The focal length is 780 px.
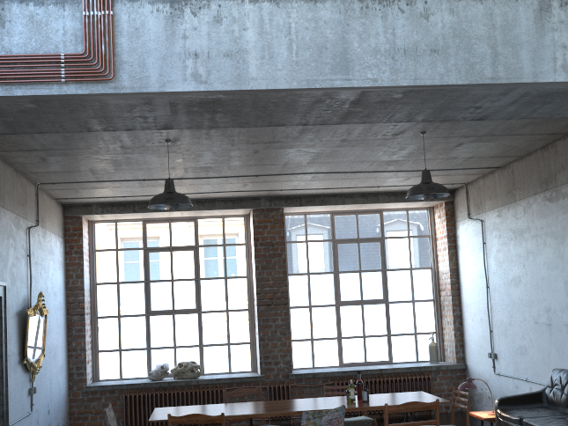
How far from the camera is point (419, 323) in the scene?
14461 mm

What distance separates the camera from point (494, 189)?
474 inches

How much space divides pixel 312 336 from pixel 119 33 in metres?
9.73

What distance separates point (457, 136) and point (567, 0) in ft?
12.8

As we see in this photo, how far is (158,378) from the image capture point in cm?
1330

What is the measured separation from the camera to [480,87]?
18.3 feet

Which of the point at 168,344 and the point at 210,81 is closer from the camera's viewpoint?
the point at 210,81

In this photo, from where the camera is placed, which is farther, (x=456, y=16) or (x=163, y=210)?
(x=163, y=210)

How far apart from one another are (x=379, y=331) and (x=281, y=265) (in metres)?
2.35

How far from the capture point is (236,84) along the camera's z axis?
529 cm

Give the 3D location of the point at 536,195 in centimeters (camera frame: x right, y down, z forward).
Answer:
(339, -23, 1055)

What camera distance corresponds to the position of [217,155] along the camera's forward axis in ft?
32.1

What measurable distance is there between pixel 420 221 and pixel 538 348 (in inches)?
177

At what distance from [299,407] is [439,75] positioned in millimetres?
4212

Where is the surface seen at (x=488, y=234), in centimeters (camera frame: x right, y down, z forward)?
(322, 34, 1236)

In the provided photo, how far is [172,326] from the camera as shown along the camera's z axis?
14.0 m

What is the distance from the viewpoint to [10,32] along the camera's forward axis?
204 inches

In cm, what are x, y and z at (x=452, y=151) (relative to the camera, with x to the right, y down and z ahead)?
(223, -81, 1041)

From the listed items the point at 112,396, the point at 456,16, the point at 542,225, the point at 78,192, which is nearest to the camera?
the point at 456,16

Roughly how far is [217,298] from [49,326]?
345 cm

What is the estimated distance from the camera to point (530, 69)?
18.1 feet

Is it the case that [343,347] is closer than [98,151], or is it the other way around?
[98,151]

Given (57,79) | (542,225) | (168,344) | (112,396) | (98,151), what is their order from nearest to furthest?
(57,79) → (98,151) → (542,225) → (112,396) → (168,344)
